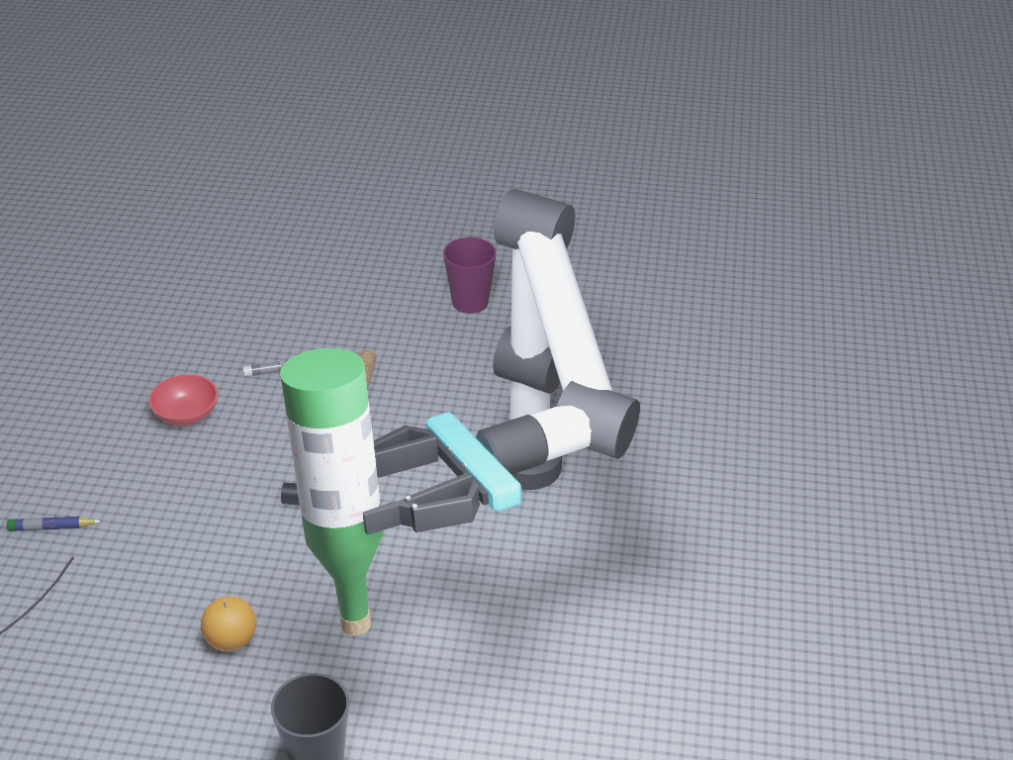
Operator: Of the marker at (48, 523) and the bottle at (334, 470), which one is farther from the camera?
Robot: marker
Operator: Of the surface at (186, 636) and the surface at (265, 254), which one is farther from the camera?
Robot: surface at (265, 254)
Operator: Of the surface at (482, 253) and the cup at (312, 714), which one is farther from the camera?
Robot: surface at (482, 253)
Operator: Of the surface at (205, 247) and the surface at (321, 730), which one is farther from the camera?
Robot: surface at (205, 247)
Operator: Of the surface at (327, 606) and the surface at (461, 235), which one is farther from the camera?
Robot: surface at (461, 235)
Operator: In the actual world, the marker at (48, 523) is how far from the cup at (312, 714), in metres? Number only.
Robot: 0.46
